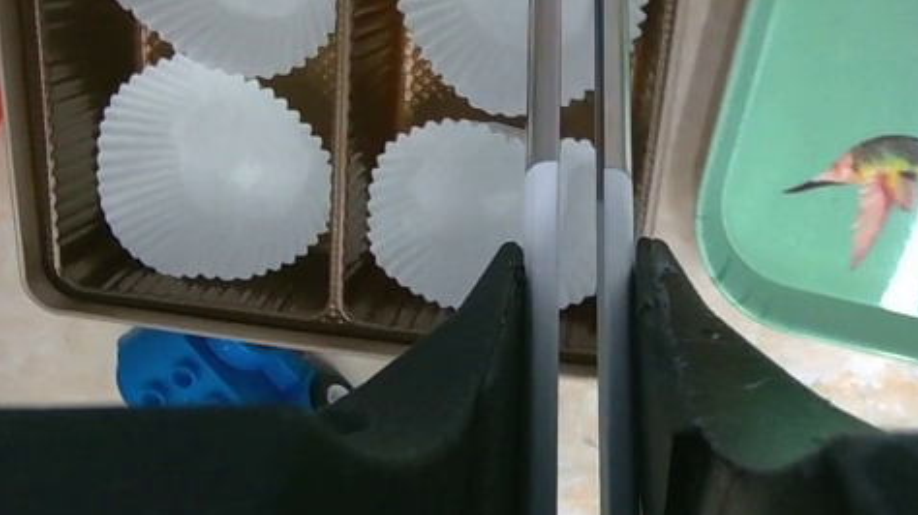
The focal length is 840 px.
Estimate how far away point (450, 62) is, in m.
0.270
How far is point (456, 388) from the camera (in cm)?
8.3
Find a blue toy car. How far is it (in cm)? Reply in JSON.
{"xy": [181, 370], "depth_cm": 29.3}
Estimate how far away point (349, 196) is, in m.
0.268
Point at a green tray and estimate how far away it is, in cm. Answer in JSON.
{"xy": [887, 47], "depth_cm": 28.3}
